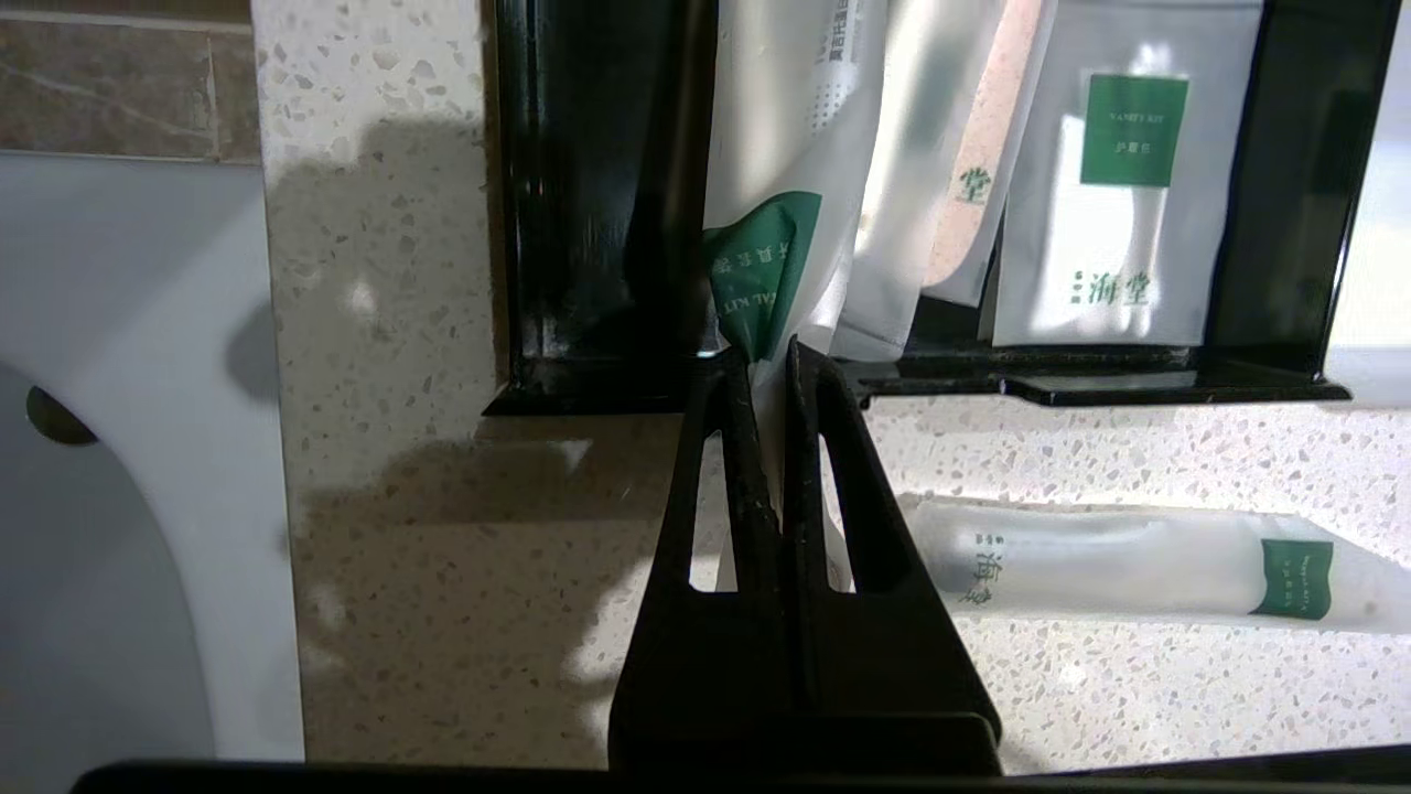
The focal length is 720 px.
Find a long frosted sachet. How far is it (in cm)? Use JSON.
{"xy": [773, 253], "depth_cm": 14.6}
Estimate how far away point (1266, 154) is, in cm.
19.9
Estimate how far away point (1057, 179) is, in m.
0.191
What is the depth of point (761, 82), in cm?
15.1
